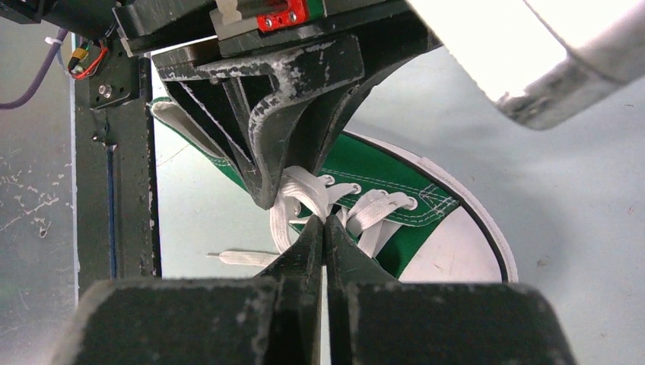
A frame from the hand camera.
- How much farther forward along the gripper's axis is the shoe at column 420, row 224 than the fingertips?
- approximately 1.8 centimetres
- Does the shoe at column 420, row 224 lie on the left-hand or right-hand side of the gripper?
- right
